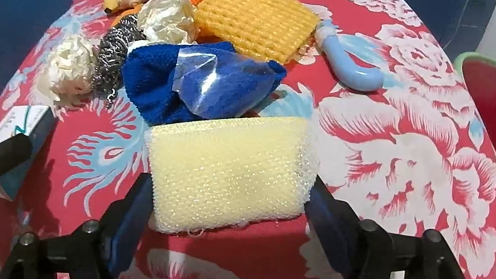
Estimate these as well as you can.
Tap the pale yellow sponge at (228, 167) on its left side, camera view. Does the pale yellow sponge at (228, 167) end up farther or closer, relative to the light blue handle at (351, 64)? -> closer
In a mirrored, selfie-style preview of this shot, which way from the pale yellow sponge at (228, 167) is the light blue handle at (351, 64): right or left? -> left
